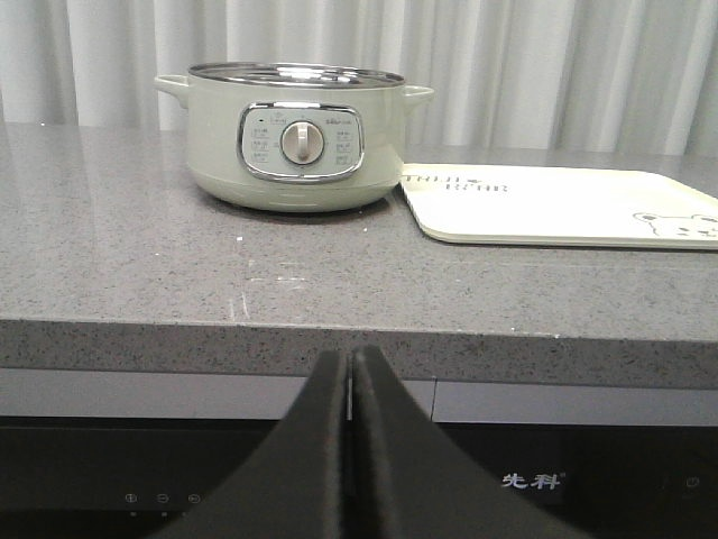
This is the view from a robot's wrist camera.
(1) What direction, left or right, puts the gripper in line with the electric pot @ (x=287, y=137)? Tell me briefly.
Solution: For alignment with the electric pot @ (x=287, y=137), the direction of travel is left.
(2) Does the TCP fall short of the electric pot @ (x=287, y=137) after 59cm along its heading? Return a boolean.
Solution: false
